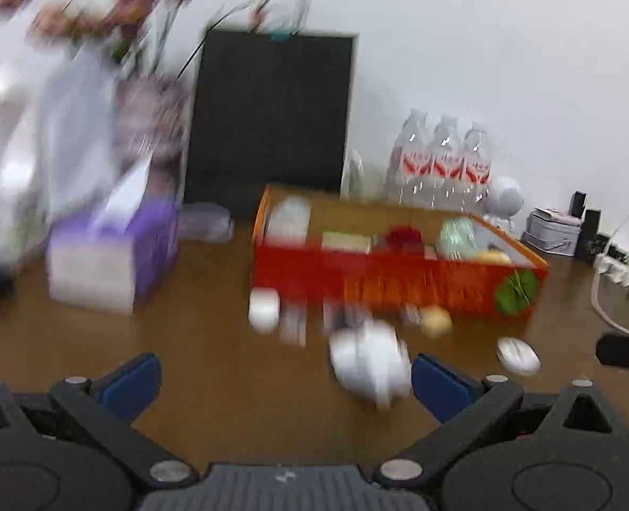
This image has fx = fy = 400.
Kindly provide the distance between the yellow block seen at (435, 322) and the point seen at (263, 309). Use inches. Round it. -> 7 inches
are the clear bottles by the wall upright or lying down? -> Upright
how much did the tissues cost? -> Can't tell from a photo.
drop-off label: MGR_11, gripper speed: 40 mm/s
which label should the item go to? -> It should go to MGR_11.
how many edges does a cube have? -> 12 edges
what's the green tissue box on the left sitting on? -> It's purple, not green; it's on the brown table.
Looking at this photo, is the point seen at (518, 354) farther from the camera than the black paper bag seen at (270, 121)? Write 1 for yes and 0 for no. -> 0
